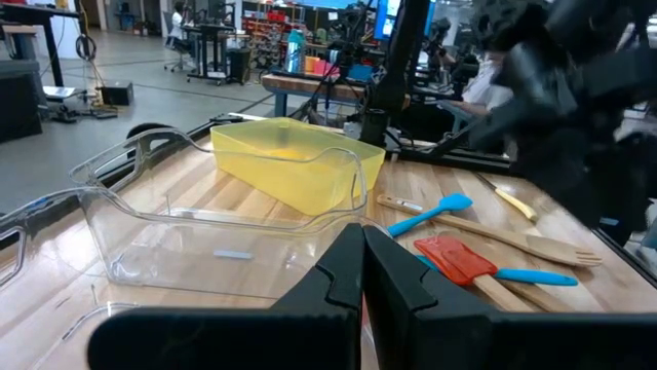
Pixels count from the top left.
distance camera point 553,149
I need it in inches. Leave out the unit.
10.8
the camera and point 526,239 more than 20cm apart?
yep
